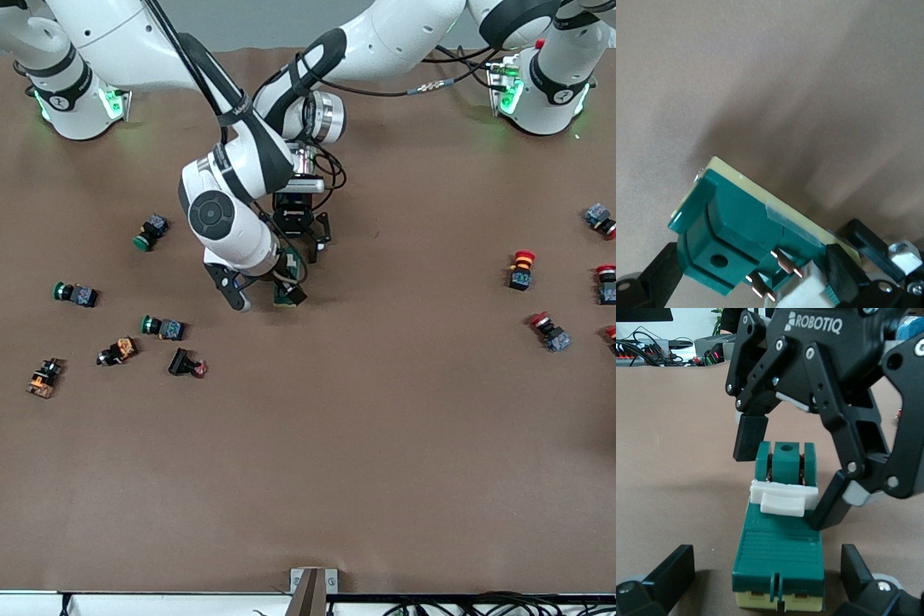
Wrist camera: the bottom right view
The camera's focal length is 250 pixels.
Please report the left/right offset of the load switch seen at (780, 549) from the gripper.
right 0.9 cm

Work out how far the load switch seen at (780, 549) is from the camera's viewpoint.
12.6 cm

